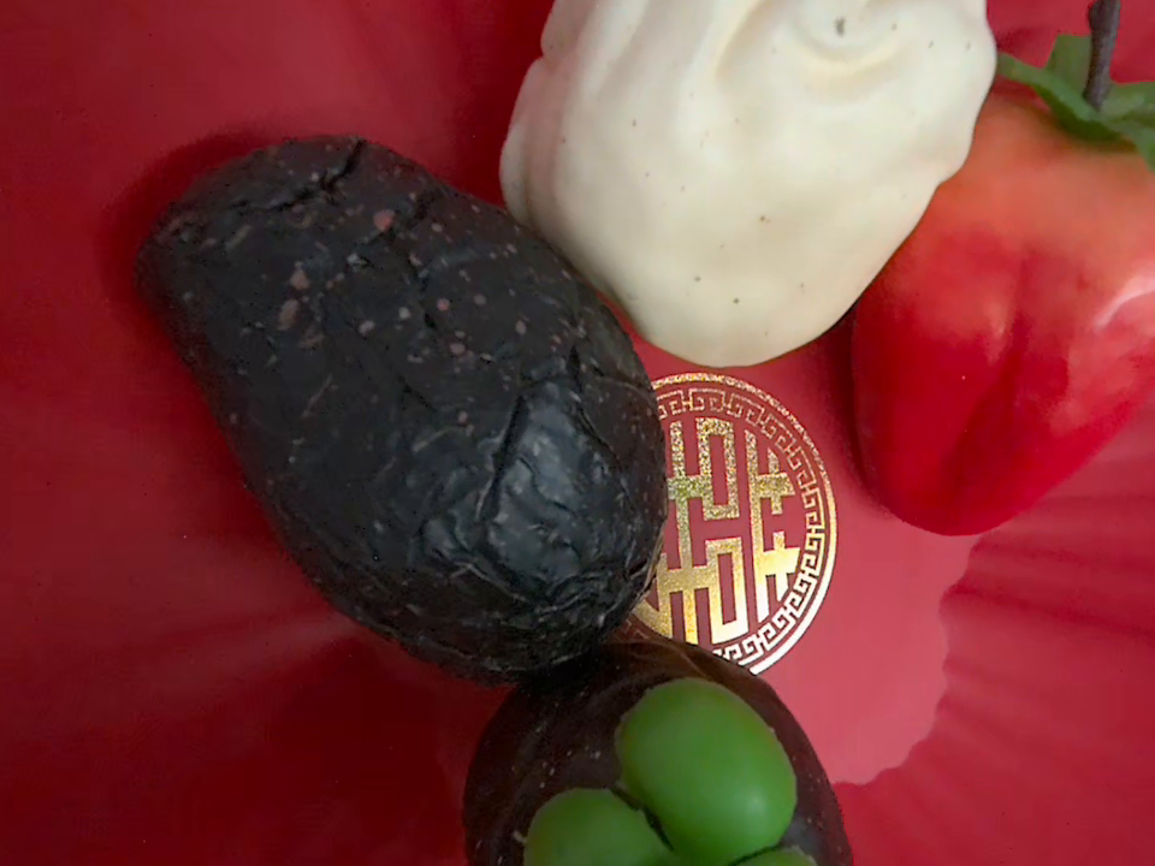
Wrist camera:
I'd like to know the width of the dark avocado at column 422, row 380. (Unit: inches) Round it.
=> 2 inches
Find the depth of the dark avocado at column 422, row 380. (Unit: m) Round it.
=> 0.10 meters
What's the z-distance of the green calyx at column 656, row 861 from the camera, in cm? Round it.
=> 10 centimeters
